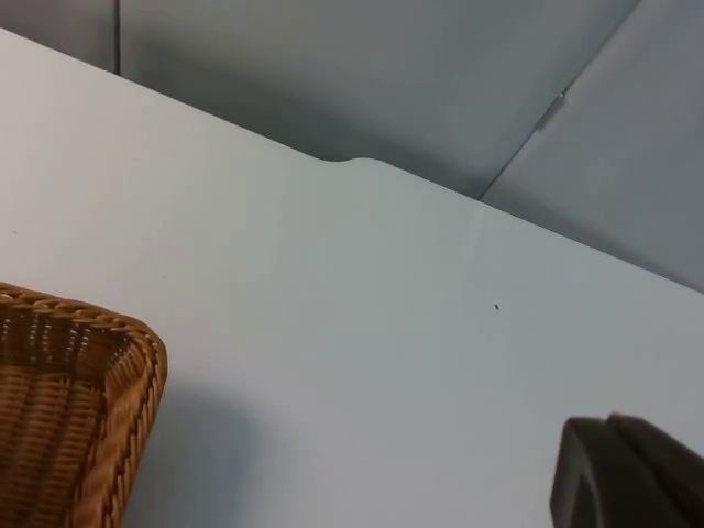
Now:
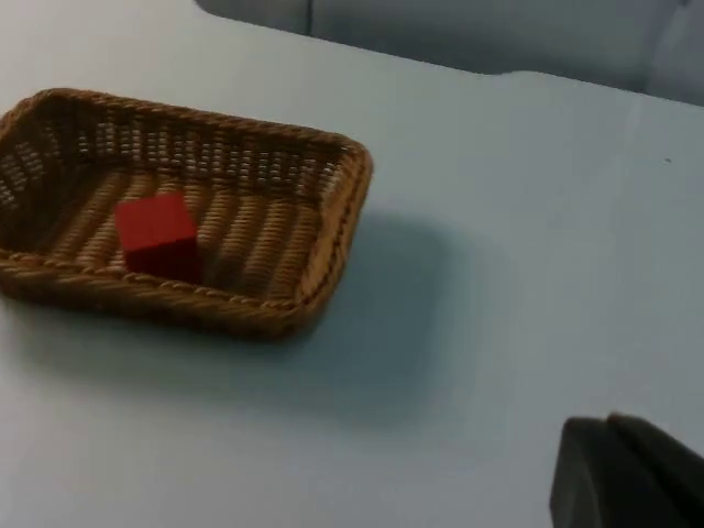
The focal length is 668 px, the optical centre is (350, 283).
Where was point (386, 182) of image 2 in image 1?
[191, 335]
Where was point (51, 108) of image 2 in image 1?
out of view
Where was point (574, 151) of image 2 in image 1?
[404, 289]
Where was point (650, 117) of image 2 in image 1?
[487, 239]
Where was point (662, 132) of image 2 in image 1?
[495, 263]
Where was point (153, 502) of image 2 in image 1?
out of view
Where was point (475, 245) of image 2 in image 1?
[282, 436]
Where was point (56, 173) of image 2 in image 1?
out of view
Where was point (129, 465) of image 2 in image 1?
out of view
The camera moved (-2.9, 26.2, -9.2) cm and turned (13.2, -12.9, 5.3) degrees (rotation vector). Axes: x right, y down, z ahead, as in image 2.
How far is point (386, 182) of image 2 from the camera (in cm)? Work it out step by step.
Same point in image 1: (191, 335)
Lens distortion: small
Corrected for the turn = (191, 335) rotated by (-13.2, 12.9, -5.3) degrees = (354, 500)
Disparity in y = 500 - 182 = 318 px
Pixels from centre = 500 - 283 = 217 px
Depth = (focal length * move down - pixels from centre * move ahead) / disparity = (668 * 26.2 - 217 * (-9.2)) / 318 = (17501.6 - (-1996.4)) / 318 = 19498 / 318 = 61.3 cm
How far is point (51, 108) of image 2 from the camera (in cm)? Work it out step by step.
Same point in image 1: out of view, so can't triangulate
Estimated depth ~ 56.6 cm
